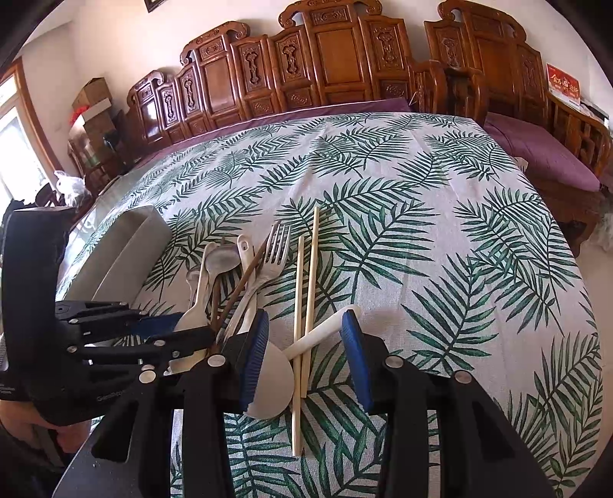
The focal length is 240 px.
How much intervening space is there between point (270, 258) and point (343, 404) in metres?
0.150

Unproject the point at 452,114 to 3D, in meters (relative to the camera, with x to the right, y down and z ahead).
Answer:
(0.418, -0.409, 0.480)

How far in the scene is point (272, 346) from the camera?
6.30 inches

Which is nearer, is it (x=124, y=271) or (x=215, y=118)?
(x=124, y=271)

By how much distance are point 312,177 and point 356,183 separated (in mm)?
66

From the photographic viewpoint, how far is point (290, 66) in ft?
2.974

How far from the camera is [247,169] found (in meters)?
0.390

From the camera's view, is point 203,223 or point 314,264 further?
point 203,223

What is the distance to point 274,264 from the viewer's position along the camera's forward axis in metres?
0.224

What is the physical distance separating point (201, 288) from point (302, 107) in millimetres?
1167

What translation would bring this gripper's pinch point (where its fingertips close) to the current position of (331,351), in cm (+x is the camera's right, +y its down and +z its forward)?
(1.8, 3.0, 3.0)

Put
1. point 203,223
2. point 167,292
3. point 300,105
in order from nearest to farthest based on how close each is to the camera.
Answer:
1. point 167,292
2. point 203,223
3. point 300,105

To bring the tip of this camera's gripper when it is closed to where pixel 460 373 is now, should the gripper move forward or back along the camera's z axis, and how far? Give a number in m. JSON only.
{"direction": "back", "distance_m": 0.064}

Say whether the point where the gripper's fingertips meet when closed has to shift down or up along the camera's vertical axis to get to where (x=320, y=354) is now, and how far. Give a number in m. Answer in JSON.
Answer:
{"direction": "down", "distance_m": 0.032}

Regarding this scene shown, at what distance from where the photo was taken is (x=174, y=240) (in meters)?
0.302

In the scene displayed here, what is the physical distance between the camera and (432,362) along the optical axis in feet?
0.441

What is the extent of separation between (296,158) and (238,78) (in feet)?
3.660

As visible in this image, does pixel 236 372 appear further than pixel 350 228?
No

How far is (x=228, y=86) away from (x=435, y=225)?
1398 mm

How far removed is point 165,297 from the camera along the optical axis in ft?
0.760

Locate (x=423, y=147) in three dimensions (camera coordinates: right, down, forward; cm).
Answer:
(19.3, -18.2, 32.0)

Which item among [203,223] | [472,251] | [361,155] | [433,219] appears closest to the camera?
[472,251]

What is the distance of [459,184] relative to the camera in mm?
243

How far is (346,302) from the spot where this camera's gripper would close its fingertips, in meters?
0.062

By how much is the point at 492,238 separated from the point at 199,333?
0.912 feet

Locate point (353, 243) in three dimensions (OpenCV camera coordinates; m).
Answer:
(0.046, -0.014, 0.220)

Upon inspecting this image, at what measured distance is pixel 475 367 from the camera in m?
0.121
